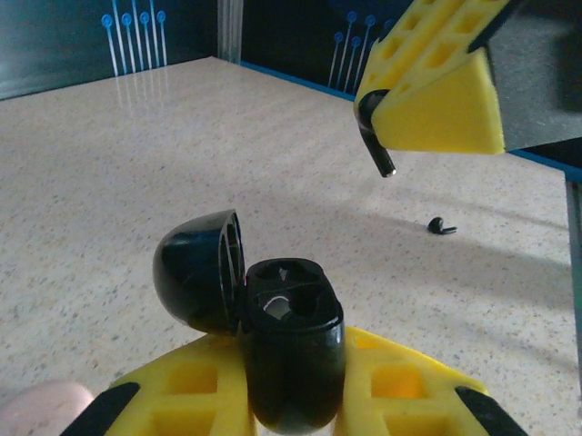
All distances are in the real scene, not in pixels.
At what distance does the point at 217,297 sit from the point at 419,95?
0.09 metres

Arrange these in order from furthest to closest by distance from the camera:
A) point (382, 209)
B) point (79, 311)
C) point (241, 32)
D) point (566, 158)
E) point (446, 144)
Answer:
1. point (241, 32)
2. point (566, 158)
3. point (382, 209)
4. point (79, 311)
5. point (446, 144)

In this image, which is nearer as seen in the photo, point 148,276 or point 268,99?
point 148,276

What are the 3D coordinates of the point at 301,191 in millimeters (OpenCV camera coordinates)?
(12, -29, 395)

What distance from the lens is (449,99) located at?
0.10 meters

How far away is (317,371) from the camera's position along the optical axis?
0.201ft

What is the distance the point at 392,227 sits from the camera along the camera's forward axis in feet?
1.19

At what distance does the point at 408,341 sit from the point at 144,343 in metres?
0.18

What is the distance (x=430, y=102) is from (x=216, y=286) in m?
0.09

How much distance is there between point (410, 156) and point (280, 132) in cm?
18.9

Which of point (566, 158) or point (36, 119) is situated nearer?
point (36, 119)

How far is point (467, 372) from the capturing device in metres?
0.24

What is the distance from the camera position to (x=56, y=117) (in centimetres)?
46.4

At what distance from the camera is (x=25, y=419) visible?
0.555 feet

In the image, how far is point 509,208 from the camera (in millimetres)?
423

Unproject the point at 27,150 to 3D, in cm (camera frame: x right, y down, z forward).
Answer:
(-29.5, -7.5, 39.3)

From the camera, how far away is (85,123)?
0.46 meters

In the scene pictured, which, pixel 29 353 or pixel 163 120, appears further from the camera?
pixel 163 120

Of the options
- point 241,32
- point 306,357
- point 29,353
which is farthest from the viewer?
point 241,32

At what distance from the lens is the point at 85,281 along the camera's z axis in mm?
263

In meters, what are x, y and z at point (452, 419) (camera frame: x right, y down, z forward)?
(0.025, 0.031, 0.053)

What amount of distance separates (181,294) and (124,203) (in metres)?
0.31

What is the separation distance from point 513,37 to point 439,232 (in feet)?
0.95
